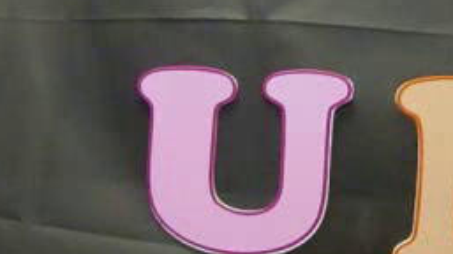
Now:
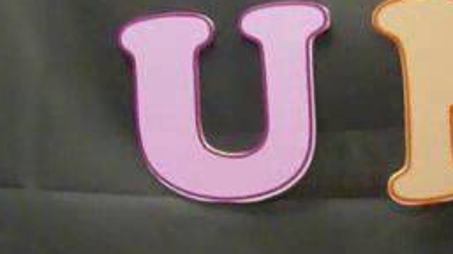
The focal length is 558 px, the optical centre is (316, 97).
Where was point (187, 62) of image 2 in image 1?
[208, 117]
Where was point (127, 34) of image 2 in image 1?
[148, 81]
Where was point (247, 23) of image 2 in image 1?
[272, 87]
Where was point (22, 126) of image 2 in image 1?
[28, 158]
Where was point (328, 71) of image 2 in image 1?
[347, 141]
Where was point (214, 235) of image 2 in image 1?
out of view
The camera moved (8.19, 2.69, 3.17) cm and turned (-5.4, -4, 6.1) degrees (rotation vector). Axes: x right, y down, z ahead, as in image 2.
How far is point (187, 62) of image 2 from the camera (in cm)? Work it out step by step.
Match in image 1: (208, 117)
Lens distortion: too large to triangulate
Depth by eye ≈ 78.0 cm
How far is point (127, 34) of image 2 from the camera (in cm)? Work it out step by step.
Match in image 1: (148, 81)
Lens distortion: too large to triangulate
Depth by eye ≈ 80.5 cm
